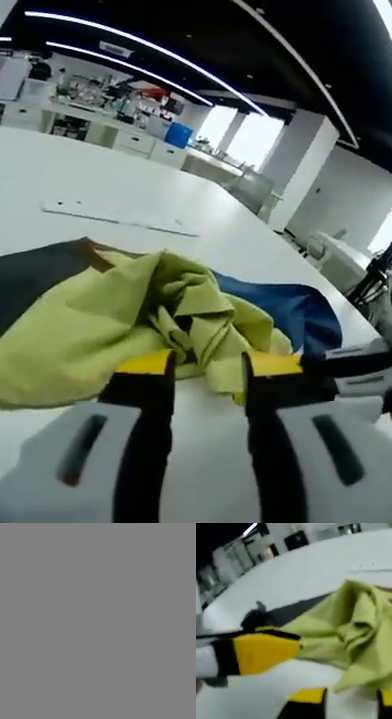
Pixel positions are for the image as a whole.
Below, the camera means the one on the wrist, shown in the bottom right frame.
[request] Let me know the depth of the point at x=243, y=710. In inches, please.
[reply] That's 8.3 inches.
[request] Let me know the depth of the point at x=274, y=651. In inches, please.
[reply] That's 4.5 inches.
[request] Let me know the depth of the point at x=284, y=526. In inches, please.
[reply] That's 100.4 inches.
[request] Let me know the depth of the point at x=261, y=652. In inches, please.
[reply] That's 4.3 inches.
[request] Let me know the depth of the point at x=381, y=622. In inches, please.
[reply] That's 4.9 inches.
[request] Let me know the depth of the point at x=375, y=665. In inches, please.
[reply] That's 4.4 inches.
